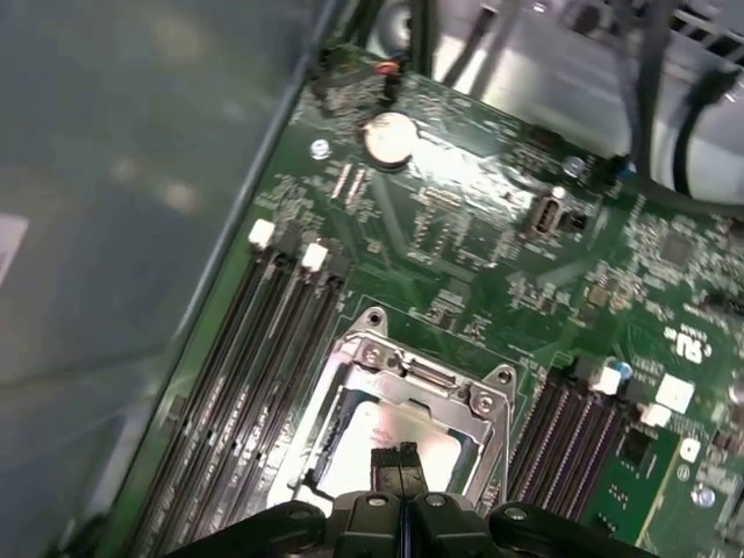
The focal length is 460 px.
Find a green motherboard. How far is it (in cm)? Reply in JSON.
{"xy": [500, 249], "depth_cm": 18.3}
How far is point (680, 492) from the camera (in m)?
0.18
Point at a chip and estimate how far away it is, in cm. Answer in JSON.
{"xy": [678, 249], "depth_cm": 18.5}
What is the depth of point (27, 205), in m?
0.08
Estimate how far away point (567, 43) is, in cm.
19.9
